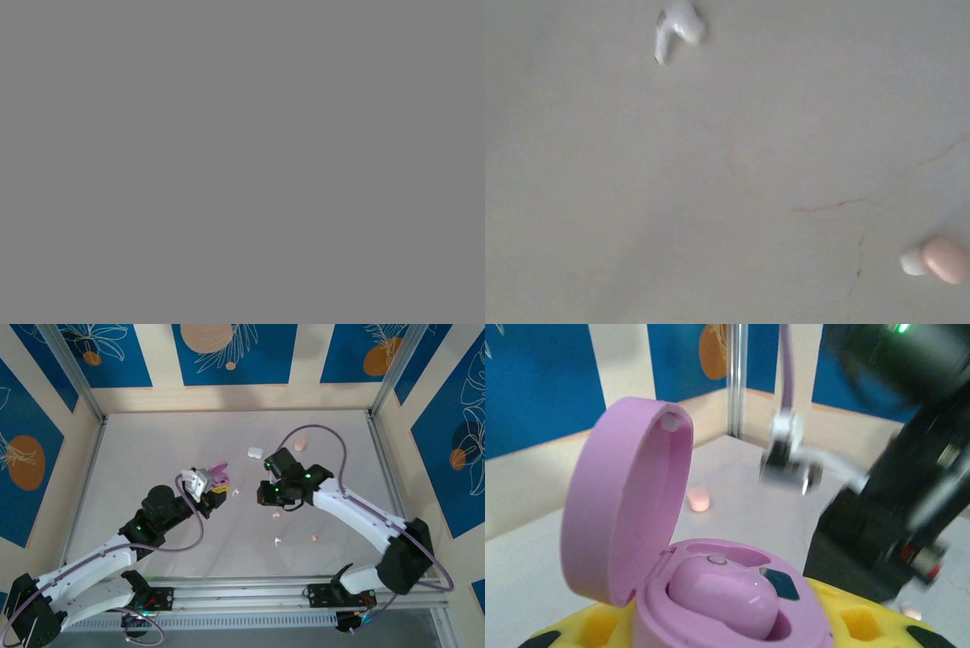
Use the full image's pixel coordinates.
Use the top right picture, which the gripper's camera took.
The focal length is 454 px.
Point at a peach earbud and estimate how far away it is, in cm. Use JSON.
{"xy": [946, 261], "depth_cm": 19.4}
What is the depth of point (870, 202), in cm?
21.4
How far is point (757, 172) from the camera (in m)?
0.233
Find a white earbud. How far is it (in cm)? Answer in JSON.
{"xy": [676, 28], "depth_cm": 23.0}
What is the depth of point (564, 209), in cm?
28.1
